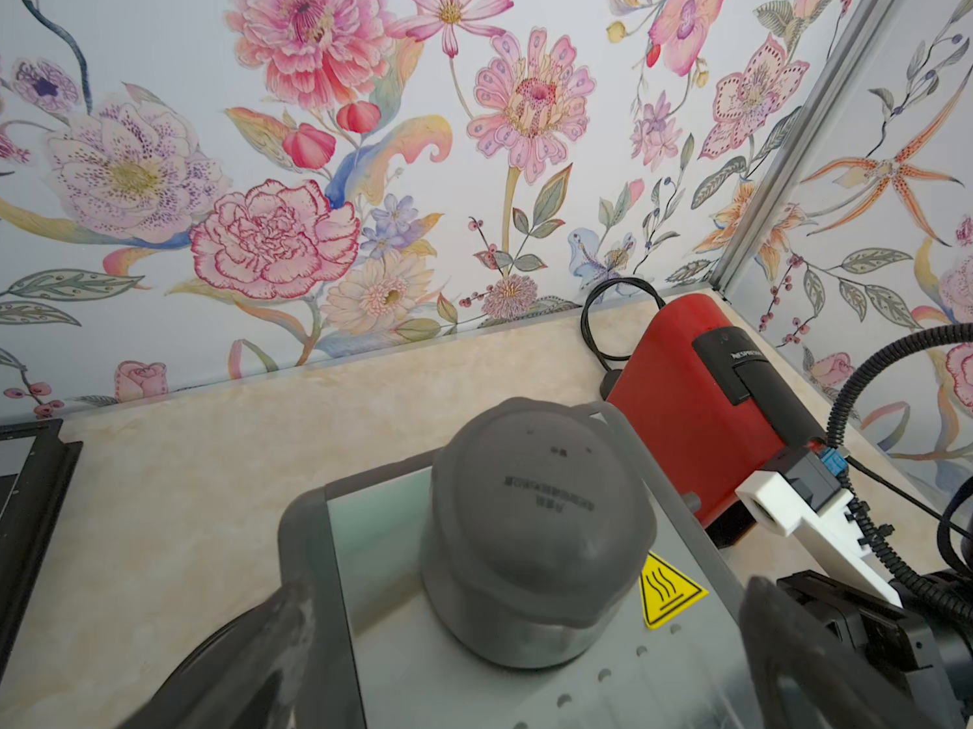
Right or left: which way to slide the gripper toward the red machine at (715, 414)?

right

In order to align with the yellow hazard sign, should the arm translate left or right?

right

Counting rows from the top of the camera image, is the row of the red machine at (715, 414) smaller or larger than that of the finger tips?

Smaller.

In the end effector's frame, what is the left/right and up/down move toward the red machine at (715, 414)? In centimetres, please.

right by 16.0, down by 12.2

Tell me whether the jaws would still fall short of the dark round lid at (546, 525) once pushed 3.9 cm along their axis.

Nope.

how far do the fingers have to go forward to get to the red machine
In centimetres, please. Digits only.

25.2

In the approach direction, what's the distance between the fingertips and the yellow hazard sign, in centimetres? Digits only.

5.0

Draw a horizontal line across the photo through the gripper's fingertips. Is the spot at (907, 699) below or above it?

Below.

